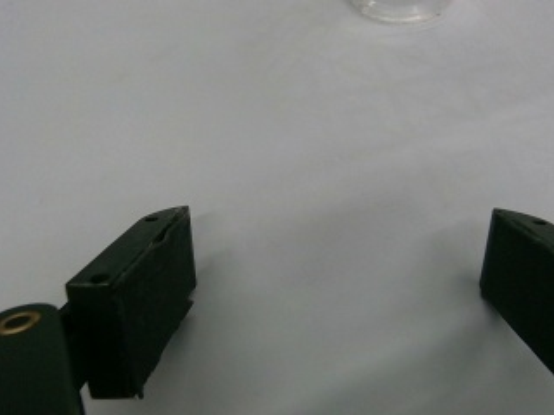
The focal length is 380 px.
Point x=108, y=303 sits 0.06 metres from the camera.
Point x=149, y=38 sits 0.16 metres from the camera.
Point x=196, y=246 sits 0.12 metres from the camera.
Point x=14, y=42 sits 0.17 metres from the camera.
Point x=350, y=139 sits 0.13 metres from the camera.
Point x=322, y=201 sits 0.12 metres from the camera.
